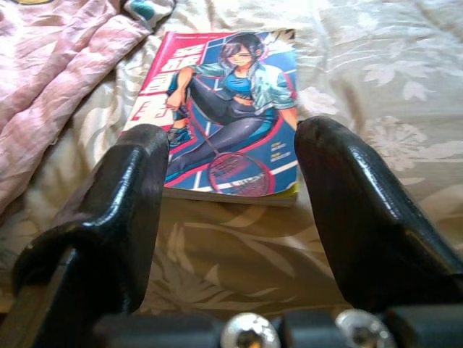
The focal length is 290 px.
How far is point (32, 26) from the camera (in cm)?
31.9
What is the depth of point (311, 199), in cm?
9.6
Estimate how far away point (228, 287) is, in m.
0.25
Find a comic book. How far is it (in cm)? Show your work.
Position in the image: (219, 90)
Endpoints: (128, 119), (296, 117)
Size in the image = √((296 - 128)² + (119 - 117)²) = 168 px
True size ≈ 14.7 cm
Depth = focal length × true size / size in the image = 290 × 14.7 / 168 = 25.4 cm
